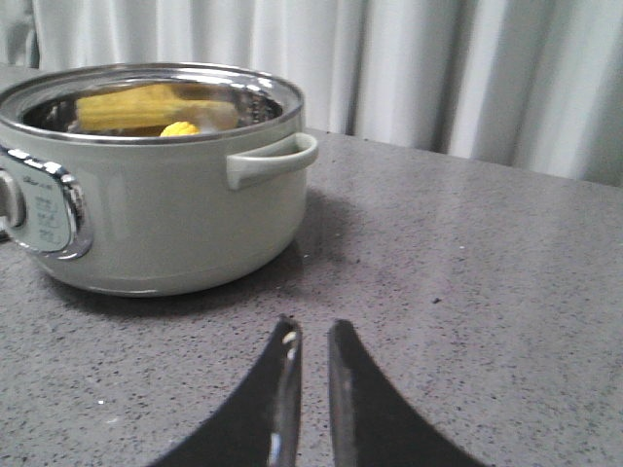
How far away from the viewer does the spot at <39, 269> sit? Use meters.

0.391 meters

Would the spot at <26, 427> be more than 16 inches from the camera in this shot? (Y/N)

N

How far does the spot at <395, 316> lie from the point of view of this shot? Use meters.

0.359 meters

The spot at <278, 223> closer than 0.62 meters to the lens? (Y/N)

Y

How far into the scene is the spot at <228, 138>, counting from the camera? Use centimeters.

30.6 centimeters

